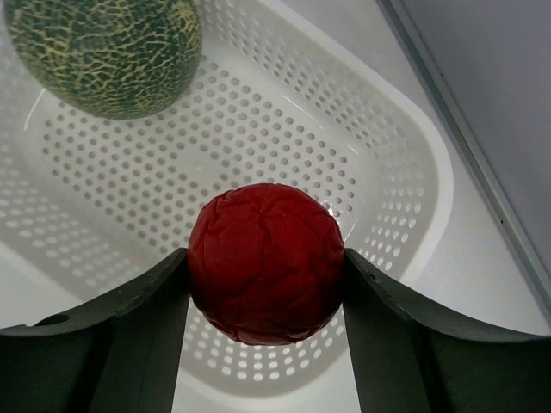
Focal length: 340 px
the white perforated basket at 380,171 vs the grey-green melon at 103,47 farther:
the white perforated basket
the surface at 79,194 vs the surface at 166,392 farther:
the surface at 79,194
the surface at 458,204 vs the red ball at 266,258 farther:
the surface at 458,204
